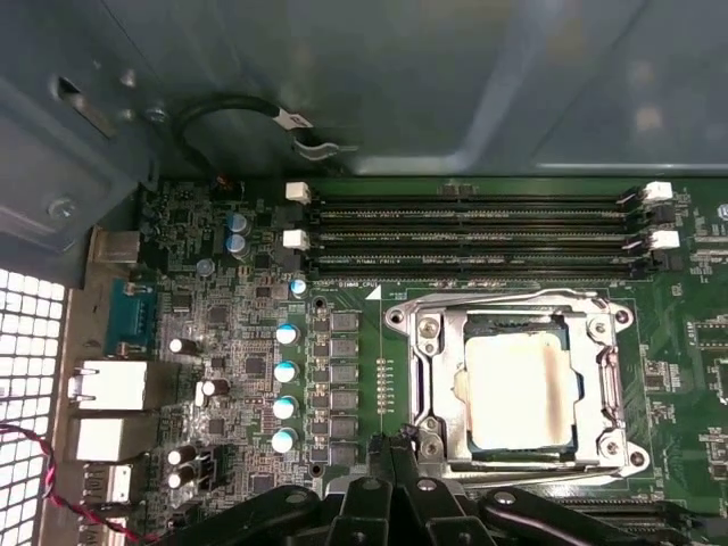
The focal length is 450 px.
### I'm trying to tell which is farther from the camera, the board located at (229, 364) or the surface at (67, 142).
the board located at (229, 364)

### Quick one: depth of the socket located at (514, 381)? Measure in m.
about 0.176 metres

### From where the camera sits, does the surface at (473, 97) lie nearer than the surface at (221, 200)?
yes

### Camera-to-surface at (181, 59) range? Measure in m.
about 0.129 metres

### please estimate depth for the surface at (110, 160)
Measure in m.
about 0.136 metres

### Find the depth of the surface at (319, 298). Measure in m.
about 0.193 metres

### How far away does the surface at (489, 410) sit from the point where this was shot? Measure in m.
about 0.174 metres

